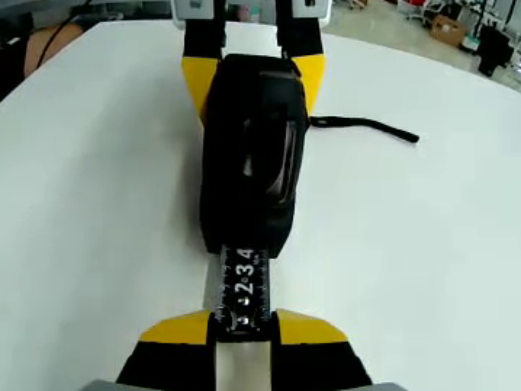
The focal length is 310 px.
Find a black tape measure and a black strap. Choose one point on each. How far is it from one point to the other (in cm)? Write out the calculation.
Black tape measure: at (244, 308), depth ~ 11.8 cm
Black strap: at (321, 121), depth ~ 25.3 cm
Gap across the image ~ 11.7 cm
Depth gap = 25.3 - 11.8 = 13.5 cm
Distance = sqrt(gap across the image**2 + depth gap**2) = sqrt(11.7**2 + 13.5**2) = 17.9 cm
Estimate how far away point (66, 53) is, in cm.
34.5
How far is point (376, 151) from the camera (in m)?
0.239
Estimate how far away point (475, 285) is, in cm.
15.0
